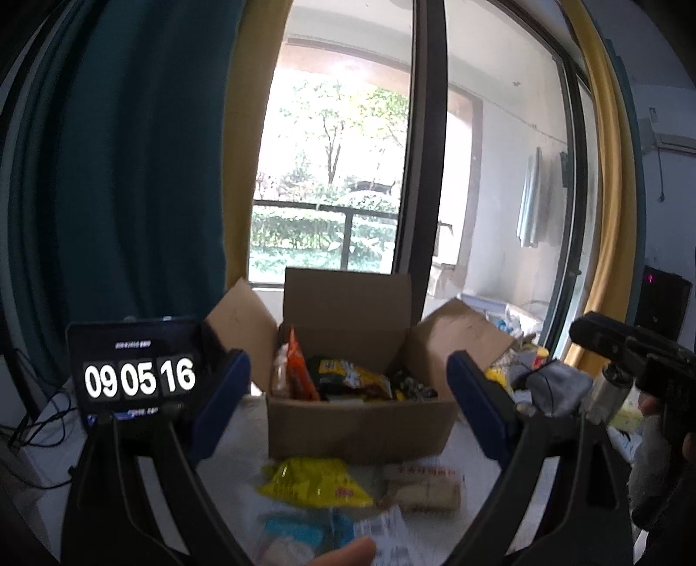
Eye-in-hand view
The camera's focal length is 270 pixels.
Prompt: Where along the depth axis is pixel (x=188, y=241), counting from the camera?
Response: about 31.8 cm

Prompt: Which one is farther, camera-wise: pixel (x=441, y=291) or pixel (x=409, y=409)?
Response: pixel (x=441, y=291)

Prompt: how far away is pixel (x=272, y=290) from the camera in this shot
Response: about 189.9 cm

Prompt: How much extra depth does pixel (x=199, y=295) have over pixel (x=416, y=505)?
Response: about 11.4 cm

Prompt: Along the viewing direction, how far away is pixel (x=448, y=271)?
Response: about 222.4 cm

